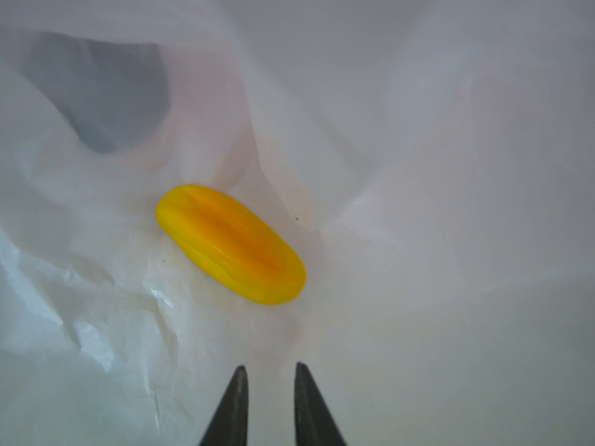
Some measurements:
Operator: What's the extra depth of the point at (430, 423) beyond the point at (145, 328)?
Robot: Around 73 mm deeper.
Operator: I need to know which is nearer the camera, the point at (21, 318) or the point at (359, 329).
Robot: Should be the point at (21, 318).
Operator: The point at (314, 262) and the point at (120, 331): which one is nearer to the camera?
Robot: The point at (120, 331), it seems.
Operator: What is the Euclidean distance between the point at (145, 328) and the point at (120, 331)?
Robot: The distance is about 15 mm.
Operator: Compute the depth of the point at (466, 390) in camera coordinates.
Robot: Close to 271 mm.
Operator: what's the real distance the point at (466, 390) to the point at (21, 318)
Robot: About 382 mm, straight-line.
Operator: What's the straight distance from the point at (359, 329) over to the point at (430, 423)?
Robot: Roughly 98 mm in a straight line.
